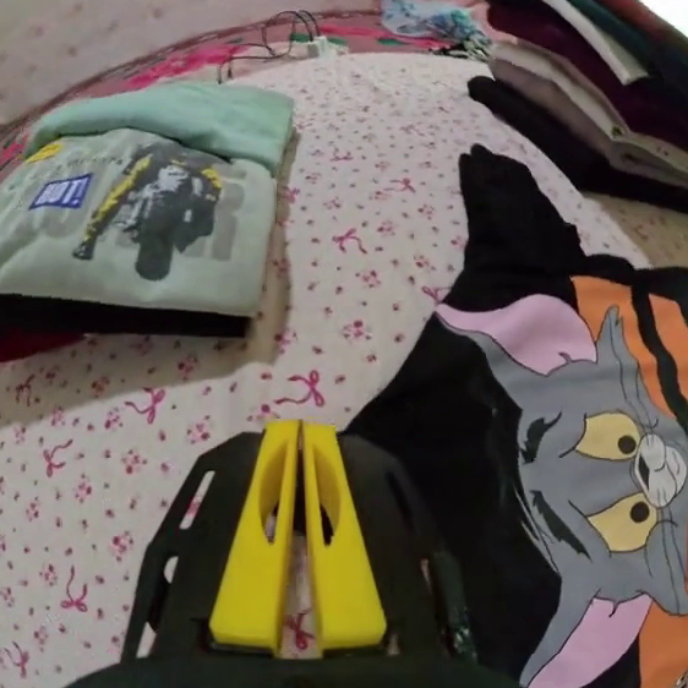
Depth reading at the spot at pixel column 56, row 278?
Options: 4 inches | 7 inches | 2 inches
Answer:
7 inches
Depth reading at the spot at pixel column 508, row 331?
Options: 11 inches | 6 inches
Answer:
11 inches
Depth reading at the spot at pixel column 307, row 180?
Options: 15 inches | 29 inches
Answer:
15 inches
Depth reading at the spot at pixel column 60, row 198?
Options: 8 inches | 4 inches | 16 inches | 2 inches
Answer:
8 inches
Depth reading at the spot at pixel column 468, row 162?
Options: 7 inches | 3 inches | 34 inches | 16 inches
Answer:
16 inches
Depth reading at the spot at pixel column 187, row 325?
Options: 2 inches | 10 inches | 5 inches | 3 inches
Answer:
10 inches
